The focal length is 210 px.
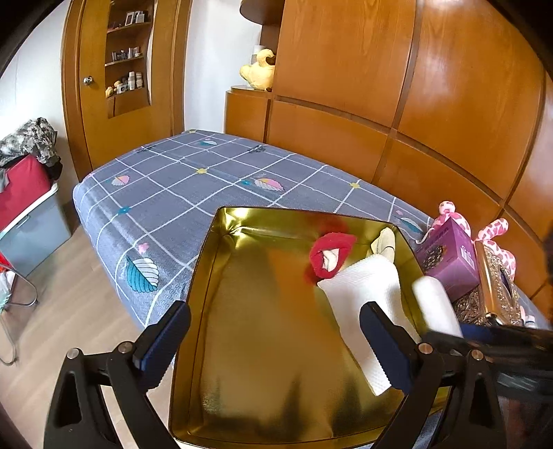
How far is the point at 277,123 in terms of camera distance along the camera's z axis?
0.627 meters

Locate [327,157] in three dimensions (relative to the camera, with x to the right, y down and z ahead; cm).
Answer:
(16.0, -25.3, 59.7)

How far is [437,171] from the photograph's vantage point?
0.414 meters

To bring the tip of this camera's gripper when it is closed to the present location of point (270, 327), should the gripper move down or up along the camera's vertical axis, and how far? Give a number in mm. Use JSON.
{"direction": "down", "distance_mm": 60}

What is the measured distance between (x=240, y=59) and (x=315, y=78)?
0.980m

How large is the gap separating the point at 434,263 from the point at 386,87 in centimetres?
45.1

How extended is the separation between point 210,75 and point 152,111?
1.875 feet

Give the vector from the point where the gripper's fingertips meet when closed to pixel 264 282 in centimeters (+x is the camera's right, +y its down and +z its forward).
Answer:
(-1.3, 1.8, 13.5)

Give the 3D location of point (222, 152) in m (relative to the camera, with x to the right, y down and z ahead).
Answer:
(-0.153, -0.257, 0.569)

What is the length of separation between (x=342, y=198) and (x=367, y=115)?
260 mm

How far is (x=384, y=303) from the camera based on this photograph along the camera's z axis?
0.223 metres

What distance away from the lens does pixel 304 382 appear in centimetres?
17.6

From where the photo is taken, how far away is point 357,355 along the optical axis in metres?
0.195

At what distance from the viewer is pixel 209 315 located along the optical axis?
0.223m

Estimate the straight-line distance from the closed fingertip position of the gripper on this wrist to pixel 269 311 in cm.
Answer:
11.5

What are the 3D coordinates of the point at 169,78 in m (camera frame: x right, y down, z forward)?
(-0.886, -1.366, 1.226)

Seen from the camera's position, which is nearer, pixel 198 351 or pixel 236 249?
pixel 198 351

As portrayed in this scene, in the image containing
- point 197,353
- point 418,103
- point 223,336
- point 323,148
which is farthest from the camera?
point 323,148

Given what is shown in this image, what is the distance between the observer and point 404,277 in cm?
26.8

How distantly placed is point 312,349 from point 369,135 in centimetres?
53.6

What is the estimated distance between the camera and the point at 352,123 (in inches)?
19.41

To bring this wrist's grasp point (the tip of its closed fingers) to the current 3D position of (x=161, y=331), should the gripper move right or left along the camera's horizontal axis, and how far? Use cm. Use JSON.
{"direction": "left", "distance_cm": 5.0}

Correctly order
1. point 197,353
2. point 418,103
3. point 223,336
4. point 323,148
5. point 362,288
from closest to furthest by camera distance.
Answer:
point 197,353 < point 223,336 < point 362,288 < point 418,103 < point 323,148

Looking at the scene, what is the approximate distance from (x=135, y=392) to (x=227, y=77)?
5.437 feet

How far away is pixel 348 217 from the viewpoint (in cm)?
30.6

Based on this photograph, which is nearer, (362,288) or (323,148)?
(362,288)
